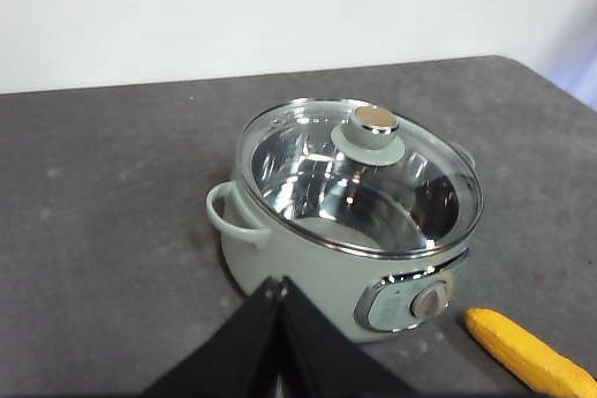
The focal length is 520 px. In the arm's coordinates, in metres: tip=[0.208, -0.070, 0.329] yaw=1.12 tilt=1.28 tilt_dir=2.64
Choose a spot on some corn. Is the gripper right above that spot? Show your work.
Corn: at (533, 358)
Spot straight below the gripper: below the image
Gap right in the image ≈ 0.279 m
Gap up in the image ≈ 0.201 m
Image right, in the arm's axes = (cos(yaw), sin(yaw)) = (cos(1.12), sin(1.12)) = (0.436, 0.900)
Image up, in the arm's axes = (-sin(yaw), cos(yaw)) = (-0.900, 0.436)
Move = gap right · image right + gap up · image up = 0.279 · (0.436, 0.900) + 0.201 · (-0.900, 0.436) = (-0.059, 0.339) m
Goal = tip + move = (0.208, -0.070) + (-0.059, 0.339) = (0.149, 0.269) m
Distance to move = √((-0.059)² + 0.339²) = 0.344 m
Lined up (within 0.02 m)? 0.344 ≥ 0.02, so no
